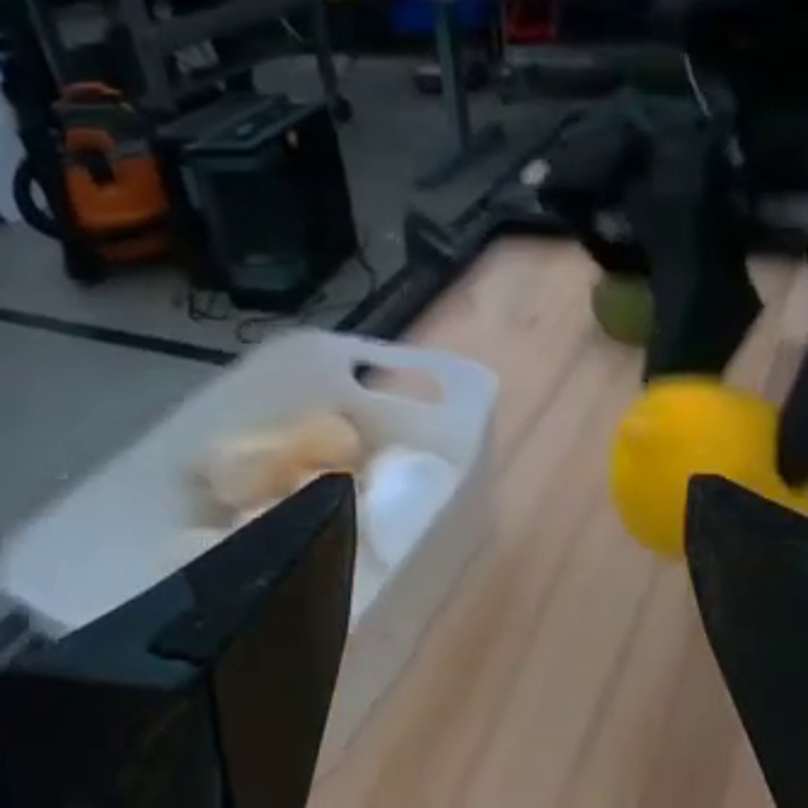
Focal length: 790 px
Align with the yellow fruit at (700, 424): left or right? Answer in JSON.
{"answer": "right"}

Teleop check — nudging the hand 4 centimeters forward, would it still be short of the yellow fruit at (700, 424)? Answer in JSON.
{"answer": true}

